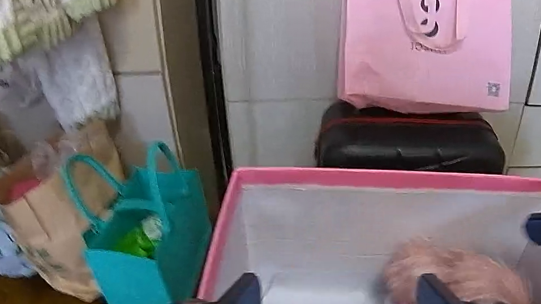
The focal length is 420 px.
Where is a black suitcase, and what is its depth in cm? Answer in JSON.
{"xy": [372, 136], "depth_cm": 76.3}
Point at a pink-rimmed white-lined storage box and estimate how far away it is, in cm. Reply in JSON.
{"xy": [318, 234], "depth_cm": 27.0}
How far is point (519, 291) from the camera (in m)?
0.232
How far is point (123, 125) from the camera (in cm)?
102.8
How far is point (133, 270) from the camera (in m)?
0.725
